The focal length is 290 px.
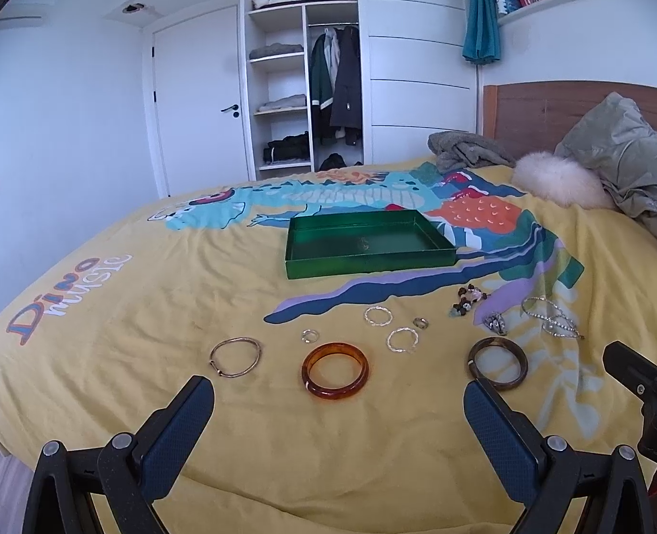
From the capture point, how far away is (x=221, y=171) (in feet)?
7.631

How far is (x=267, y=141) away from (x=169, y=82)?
117.2 cm

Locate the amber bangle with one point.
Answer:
(335, 370)

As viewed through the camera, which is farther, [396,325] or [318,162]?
[318,162]

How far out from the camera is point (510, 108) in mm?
1092

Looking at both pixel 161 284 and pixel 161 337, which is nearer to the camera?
pixel 161 337

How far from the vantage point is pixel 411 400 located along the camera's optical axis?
271 mm

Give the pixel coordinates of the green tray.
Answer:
(367, 249)

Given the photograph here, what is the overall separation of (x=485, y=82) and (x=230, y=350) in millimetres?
1934

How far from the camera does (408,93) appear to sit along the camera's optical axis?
1513 millimetres

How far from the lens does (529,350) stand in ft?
0.969

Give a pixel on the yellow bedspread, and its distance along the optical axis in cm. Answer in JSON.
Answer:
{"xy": [117, 339], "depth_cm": 35.5}

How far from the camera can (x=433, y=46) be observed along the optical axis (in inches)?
52.84

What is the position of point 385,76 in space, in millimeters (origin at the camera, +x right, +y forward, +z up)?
(322, 1473, 1143)

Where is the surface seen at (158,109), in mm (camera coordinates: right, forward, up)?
(-1509, 2040, 1432)

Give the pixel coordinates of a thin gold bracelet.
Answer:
[235,356]

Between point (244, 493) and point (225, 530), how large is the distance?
1.68 inches

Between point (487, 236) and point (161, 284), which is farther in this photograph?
point (487, 236)

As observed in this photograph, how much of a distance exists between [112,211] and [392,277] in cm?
226.7

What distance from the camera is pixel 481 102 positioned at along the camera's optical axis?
4.769 feet

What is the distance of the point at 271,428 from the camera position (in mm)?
255
